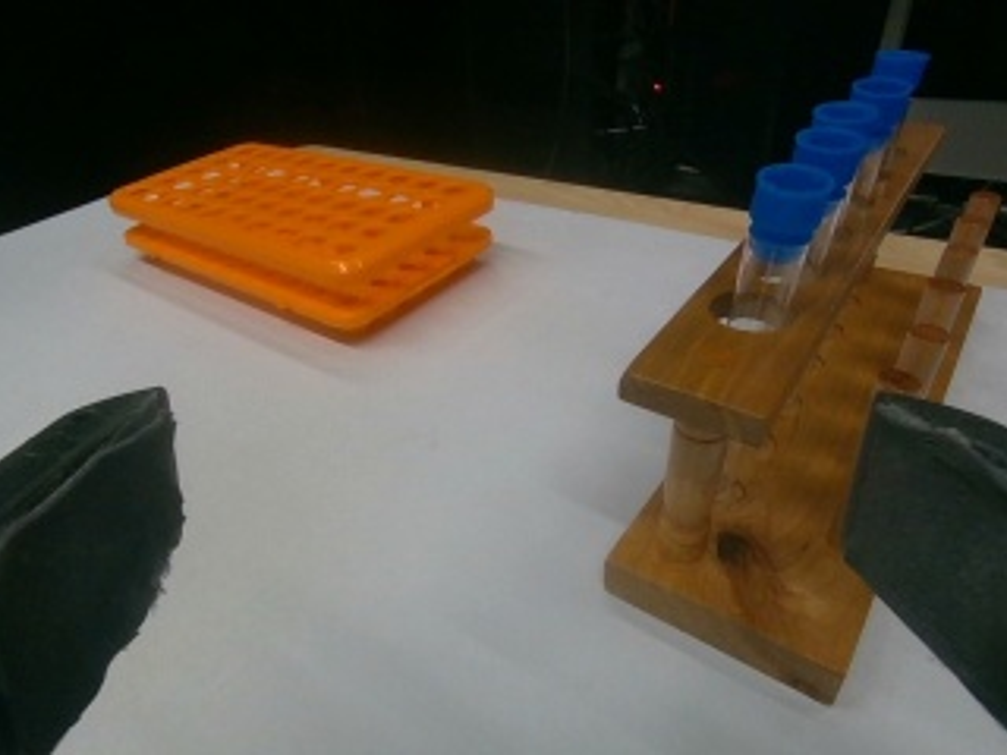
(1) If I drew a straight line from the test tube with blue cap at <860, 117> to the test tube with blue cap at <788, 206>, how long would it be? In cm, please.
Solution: 6.5
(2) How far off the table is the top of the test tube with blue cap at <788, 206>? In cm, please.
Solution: 12.3
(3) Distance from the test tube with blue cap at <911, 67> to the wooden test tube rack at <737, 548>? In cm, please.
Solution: 17.6
